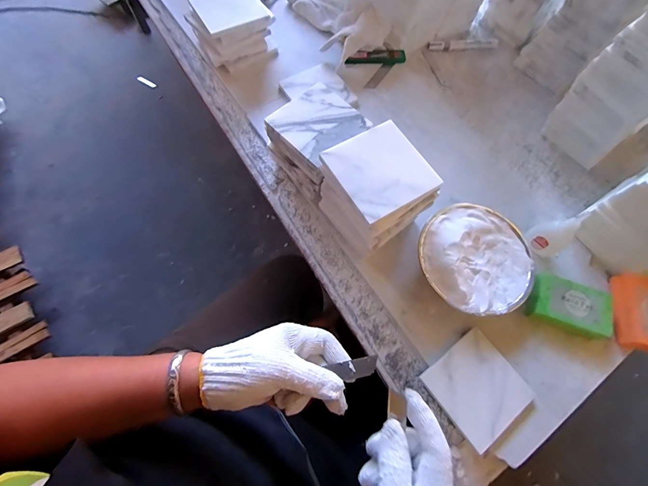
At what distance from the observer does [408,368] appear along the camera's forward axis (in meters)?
0.416

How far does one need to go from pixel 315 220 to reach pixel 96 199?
4.575 ft

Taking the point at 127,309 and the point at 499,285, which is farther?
the point at 127,309

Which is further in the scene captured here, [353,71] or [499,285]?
[353,71]

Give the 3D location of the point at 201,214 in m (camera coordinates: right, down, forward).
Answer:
(-0.522, -0.123, 1.407)

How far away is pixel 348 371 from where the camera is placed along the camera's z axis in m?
0.329

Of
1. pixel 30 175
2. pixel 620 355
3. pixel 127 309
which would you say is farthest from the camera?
pixel 30 175

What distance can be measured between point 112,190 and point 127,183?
0.067 meters

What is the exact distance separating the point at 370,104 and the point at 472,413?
1.586 ft

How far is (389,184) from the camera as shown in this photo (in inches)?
13.84

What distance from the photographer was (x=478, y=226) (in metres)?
0.438

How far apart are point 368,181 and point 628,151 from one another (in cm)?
53.9

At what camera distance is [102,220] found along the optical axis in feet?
4.658

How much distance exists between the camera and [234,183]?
1.435m

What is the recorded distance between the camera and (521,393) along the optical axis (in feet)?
1.283

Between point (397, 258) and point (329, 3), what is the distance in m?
0.546

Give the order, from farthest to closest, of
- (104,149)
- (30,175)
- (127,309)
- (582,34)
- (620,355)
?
(104,149) > (30,175) > (127,309) > (582,34) > (620,355)

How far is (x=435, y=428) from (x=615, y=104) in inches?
20.26

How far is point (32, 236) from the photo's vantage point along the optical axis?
135.6cm

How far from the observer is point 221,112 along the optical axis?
0.571 metres

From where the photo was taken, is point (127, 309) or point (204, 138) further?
point (204, 138)

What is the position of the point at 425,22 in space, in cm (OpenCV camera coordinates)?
(18.6, -40.4, 58.5)

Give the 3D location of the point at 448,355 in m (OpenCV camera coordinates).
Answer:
(0.157, 0.141, 0.412)
